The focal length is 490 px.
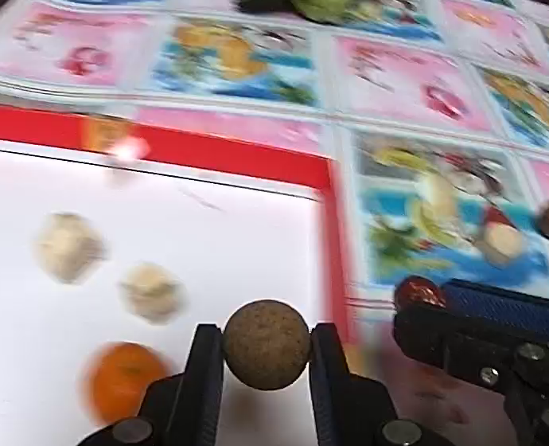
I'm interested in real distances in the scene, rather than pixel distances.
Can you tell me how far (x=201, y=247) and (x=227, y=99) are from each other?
132 millimetres

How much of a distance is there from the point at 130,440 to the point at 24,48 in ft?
1.172

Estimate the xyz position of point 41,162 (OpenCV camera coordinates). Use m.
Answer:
(-0.128, -0.033, 0.246)

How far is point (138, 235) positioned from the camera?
0.745 ft

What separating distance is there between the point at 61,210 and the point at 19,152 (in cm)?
5.4

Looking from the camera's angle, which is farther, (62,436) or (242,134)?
(242,134)

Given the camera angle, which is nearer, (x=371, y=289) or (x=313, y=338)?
(x=313, y=338)

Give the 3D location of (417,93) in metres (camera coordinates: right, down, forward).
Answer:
(0.114, -0.102, 0.369)

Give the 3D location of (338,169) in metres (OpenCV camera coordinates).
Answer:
(0.038, -0.032, 0.290)

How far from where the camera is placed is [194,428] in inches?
3.15

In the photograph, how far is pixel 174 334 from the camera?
19.5 cm

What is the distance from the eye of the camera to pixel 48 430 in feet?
0.507

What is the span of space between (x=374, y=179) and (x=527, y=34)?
0.390 m

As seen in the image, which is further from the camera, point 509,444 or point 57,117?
point 57,117

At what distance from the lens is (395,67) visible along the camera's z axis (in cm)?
39.2

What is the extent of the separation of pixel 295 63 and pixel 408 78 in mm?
95

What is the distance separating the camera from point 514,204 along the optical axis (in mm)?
296

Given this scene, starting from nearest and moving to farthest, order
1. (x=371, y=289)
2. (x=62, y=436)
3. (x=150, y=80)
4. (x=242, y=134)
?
(x=62, y=436) < (x=371, y=289) < (x=242, y=134) < (x=150, y=80)

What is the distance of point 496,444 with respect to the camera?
0.184 metres

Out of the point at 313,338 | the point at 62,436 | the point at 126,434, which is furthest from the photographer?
the point at 62,436

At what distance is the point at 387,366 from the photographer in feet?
0.675

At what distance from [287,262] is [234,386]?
7.0 cm

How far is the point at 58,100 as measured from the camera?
0.299 meters
